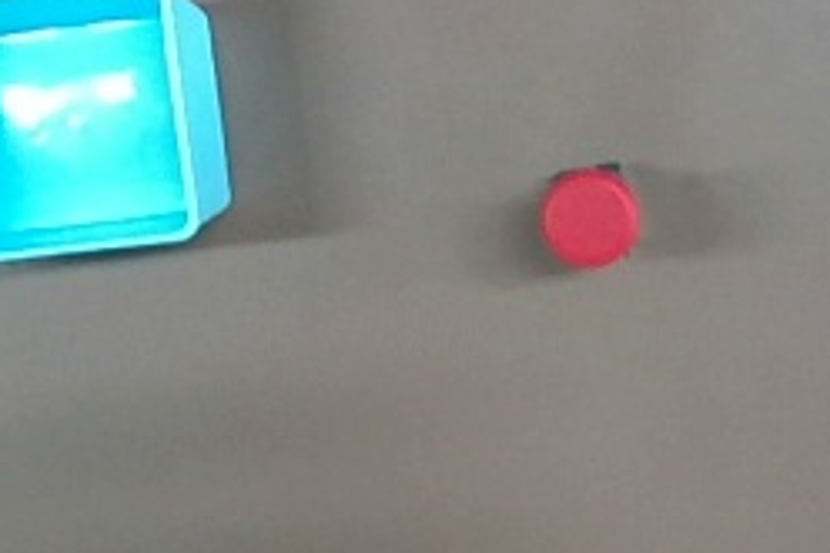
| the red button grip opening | 1.5 inches |
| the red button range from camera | 20.2 inches |
